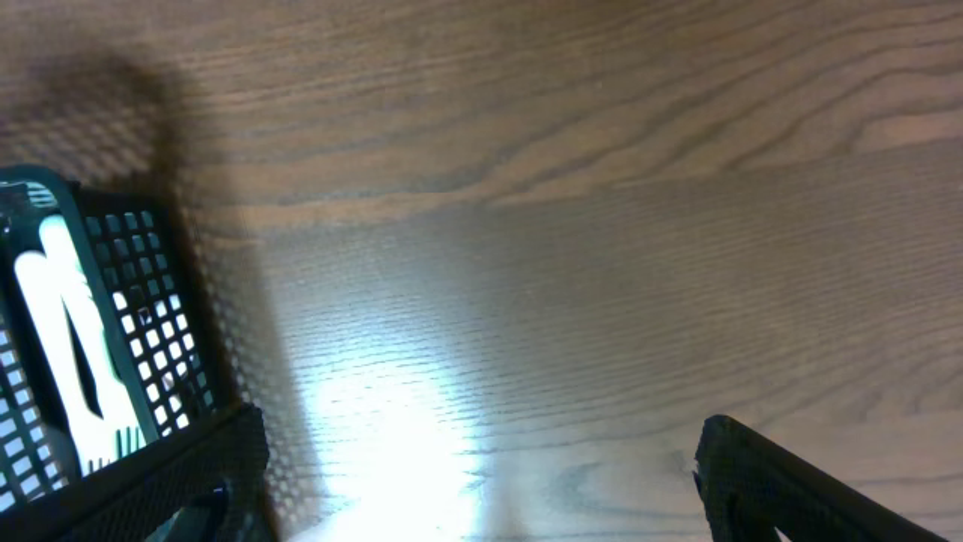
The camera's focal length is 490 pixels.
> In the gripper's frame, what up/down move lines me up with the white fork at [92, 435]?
15.3 centimetres down
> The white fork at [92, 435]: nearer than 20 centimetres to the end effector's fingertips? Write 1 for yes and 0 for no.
0
